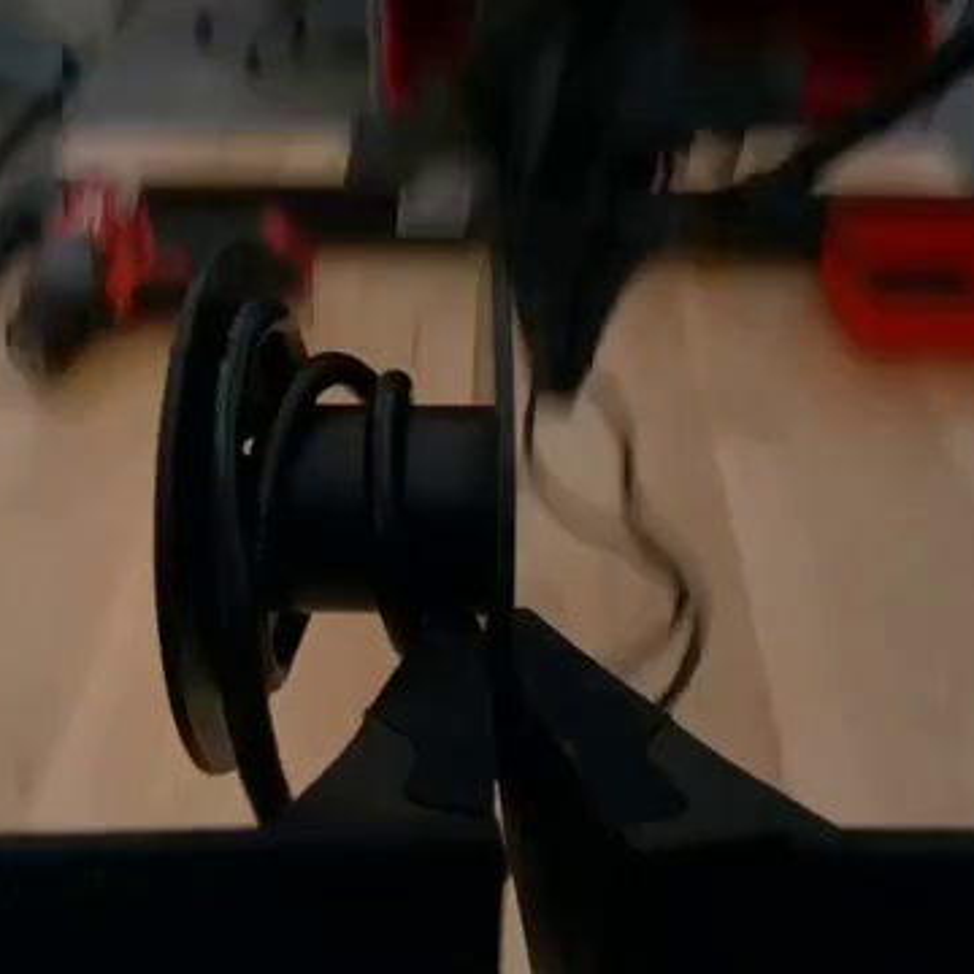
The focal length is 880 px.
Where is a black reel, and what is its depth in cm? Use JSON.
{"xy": [334, 501], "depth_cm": 11.4}
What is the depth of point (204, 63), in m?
2.89
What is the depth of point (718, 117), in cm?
28.5
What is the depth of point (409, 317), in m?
0.58
